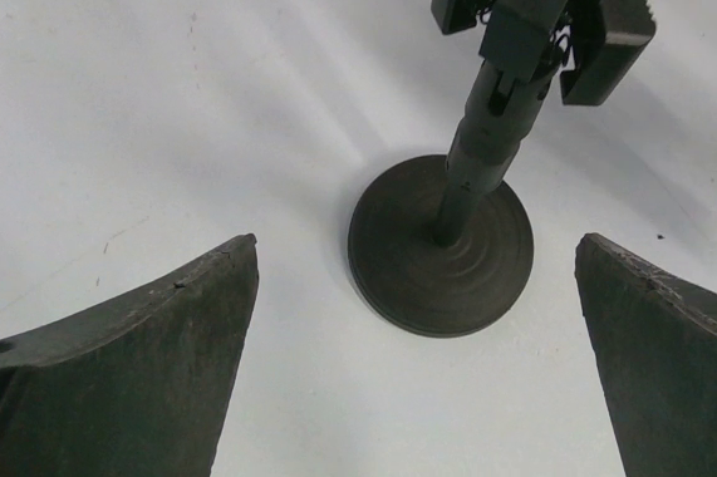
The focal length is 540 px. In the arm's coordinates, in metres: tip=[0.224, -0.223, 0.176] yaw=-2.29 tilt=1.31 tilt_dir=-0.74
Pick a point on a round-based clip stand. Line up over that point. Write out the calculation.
Round-based clip stand: pixel (442, 290)
Spot straight below the gripper: (392, 342)
Gap right in the picture ≈ 0.027 m
Gap up in the picture ≈ 0.027 m
Picture right, in the arm's axes = (cos(yaw), sin(yaw)) = (cos(-2.29), sin(-2.29)) = (-0.659, -0.752)
Picture up, in the arm's axes = (-sin(yaw), cos(yaw)) = (0.752, -0.659)
Move = gap right × picture right + gap up × picture up = 0.027 × (-0.659, -0.752) + 0.027 × (0.752, -0.659) = (0.003, -0.038) m
Goal = tip + move = (0.224, -0.223) + (0.003, -0.038) = (0.227, -0.261) m
Length of the move = √(0.003² + (-0.038)²) = 0.038 m
Already lined up (within 0.02 m)? 0.038 ≥ 0.02, so no
